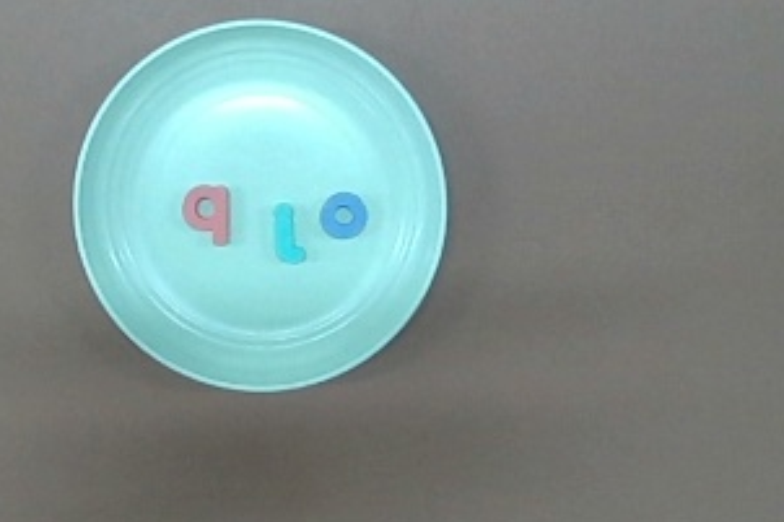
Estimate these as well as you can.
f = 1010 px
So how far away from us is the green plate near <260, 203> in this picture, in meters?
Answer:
Looks like 0.550 meters.
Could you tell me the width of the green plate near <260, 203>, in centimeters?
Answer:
19.6 centimeters or so.
